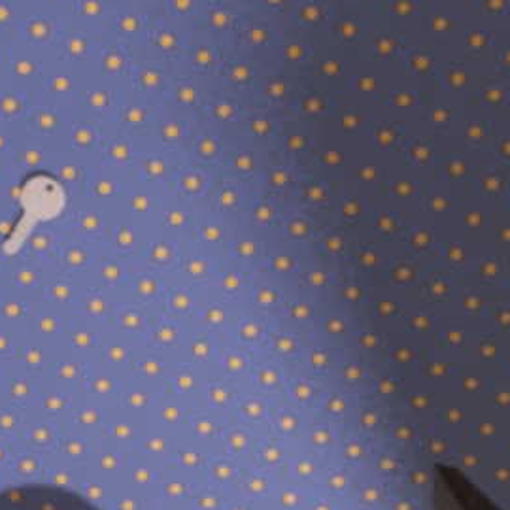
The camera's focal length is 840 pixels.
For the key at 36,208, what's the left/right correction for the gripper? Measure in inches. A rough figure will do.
Left: 3 inches

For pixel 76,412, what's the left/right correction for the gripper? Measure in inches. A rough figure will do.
Left: 2 inches

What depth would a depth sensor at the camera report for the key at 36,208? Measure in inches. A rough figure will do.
Approx. 17 inches

